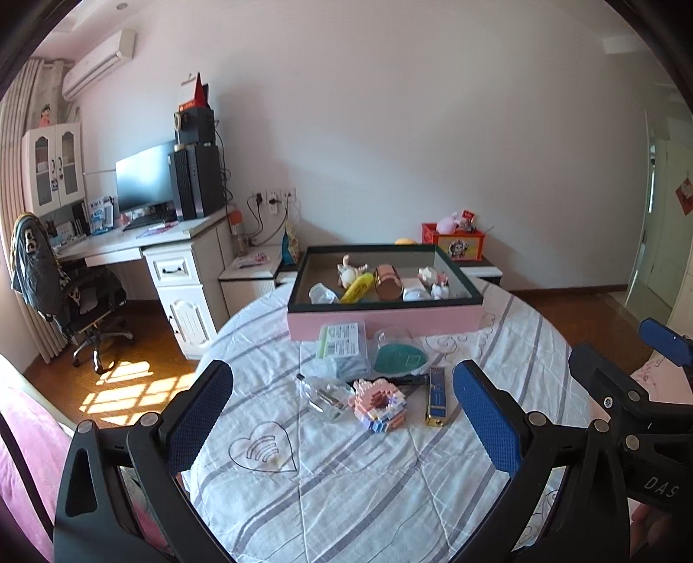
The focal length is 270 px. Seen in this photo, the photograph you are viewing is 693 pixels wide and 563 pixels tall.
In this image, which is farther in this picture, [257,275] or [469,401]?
[257,275]

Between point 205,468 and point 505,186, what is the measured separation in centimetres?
186.1

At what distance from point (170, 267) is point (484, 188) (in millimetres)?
1771

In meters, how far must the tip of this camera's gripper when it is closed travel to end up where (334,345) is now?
0.179

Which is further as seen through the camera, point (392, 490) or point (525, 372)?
point (525, 372)

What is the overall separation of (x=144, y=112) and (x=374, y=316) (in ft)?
6.498

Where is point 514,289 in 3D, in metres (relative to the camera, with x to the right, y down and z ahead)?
(1.305, 0.028, 1.709)

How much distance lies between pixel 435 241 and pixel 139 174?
1.798 m

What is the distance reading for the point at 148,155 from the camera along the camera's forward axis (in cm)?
113.7

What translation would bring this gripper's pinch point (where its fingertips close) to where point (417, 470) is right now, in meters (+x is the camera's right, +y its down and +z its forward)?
(0.069, 0.130, 0.059)

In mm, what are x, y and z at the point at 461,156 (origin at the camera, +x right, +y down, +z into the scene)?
(708, -755, 1321)

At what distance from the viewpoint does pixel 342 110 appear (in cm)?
122.6

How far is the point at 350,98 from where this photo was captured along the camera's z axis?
119.3cm

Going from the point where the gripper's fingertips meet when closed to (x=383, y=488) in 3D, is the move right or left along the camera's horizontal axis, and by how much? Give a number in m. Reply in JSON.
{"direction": "right", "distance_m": 0.036}

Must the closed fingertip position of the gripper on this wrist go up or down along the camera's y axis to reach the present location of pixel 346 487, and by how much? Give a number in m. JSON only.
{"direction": "down", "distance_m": 0.138}

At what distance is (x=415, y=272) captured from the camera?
54.7cm

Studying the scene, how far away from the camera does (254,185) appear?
1405 millimetres

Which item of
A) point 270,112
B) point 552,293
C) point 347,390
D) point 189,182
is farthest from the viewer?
point 552,293

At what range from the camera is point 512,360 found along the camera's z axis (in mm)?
298

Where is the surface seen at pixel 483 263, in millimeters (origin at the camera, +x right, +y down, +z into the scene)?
(798, -120, 1344)

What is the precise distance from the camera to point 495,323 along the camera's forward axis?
1.230ft

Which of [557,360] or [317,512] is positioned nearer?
[317,512]

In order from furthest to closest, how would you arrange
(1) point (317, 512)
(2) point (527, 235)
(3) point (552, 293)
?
1. (3) point (552, 293)
2. (2) point (527, 235)
3. (1) point (317, 512)

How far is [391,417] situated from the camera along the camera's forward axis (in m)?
0.229

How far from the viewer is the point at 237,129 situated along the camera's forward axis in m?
1.251

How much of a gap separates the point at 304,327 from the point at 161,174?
1473 mm

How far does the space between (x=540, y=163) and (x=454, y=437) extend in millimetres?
1903
